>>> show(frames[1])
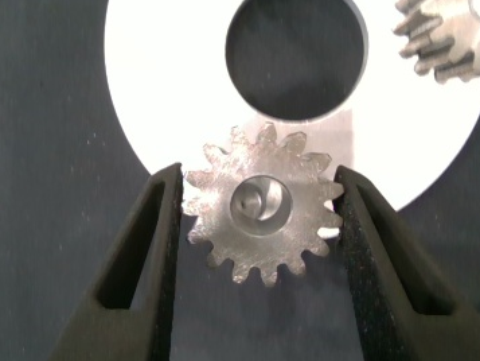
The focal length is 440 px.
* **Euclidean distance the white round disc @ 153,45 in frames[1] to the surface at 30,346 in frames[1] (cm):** 13.5
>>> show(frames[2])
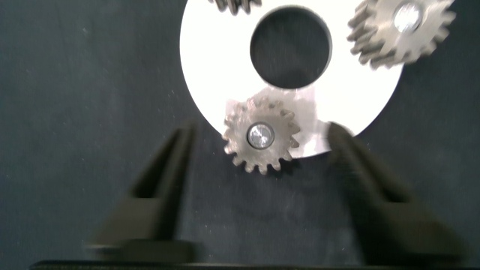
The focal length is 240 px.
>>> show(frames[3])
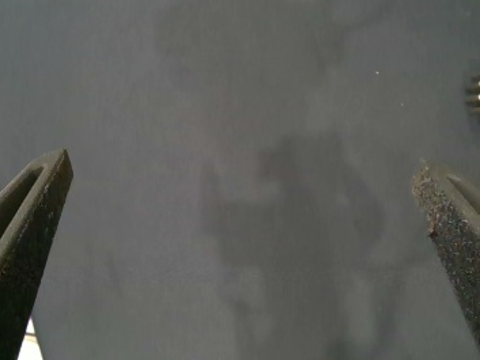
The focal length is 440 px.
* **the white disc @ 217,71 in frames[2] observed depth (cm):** 15.0
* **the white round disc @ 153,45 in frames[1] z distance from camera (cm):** 15.3
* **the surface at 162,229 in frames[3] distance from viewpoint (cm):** 35.4
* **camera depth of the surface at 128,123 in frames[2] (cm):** 16.7
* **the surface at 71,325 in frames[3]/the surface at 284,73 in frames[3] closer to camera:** surface at 284,73 in frames[3]
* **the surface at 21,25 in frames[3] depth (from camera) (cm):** 34.5
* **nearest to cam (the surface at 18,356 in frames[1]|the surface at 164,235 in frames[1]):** surface at 164,235 in frames[1]
